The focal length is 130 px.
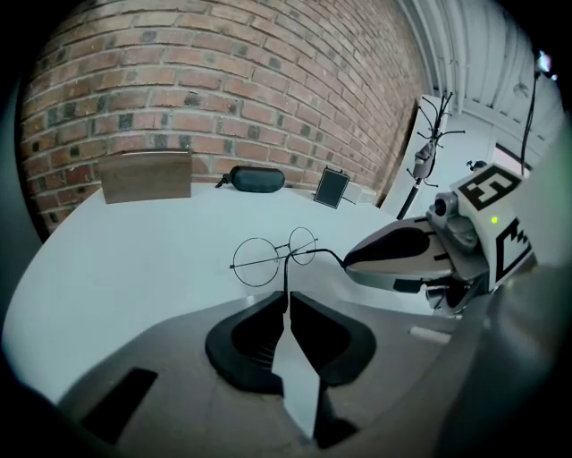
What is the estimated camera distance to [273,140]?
1.338ft

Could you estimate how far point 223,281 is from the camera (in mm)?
138

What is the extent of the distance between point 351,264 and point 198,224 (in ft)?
0.756

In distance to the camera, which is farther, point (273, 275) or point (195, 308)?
point (273, 275)

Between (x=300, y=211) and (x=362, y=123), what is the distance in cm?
65.5

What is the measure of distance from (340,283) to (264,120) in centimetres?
46.9

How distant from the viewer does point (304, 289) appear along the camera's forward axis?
15.9cm

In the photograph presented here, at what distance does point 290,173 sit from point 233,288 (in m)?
0.481

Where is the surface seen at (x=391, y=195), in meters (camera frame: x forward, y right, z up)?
(1.084, 1.011, 0.294)

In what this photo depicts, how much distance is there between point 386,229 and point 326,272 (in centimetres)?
10.4

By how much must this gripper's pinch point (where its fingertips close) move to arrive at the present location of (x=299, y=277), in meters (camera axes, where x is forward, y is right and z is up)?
(0.064, 0.010, -0.016)

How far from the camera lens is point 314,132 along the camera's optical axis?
464 millimetres

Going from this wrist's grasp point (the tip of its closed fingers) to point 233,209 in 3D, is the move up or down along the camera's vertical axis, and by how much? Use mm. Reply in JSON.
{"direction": "up", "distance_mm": 88}

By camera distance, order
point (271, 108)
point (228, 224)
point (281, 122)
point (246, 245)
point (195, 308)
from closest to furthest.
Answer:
1. point (195, 308)
2. point (246, 245)
3. point (228, 224)
4. point (271, 108)
5. point (281, 122)

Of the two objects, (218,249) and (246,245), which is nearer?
(218,249)

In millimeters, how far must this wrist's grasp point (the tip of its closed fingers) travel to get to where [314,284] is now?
71

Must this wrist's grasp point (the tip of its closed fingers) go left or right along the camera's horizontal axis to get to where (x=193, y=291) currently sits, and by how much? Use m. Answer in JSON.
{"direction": "left", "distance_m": 0.104}

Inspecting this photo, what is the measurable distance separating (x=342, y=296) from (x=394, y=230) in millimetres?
104

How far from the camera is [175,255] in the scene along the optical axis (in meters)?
0.141

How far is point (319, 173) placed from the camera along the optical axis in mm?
604

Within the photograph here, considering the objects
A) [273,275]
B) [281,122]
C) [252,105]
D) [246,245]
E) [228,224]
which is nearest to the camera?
[273,275]

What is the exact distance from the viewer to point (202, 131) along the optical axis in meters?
0.285

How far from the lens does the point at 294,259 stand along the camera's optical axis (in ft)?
0.655

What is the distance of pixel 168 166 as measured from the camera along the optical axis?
0.201 metres

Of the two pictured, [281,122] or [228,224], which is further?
[281,122]

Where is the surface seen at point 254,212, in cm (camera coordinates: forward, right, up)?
(28.5, -6.8, 3.0)

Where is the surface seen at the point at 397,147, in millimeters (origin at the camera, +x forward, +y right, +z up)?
(909, 1000, 712)
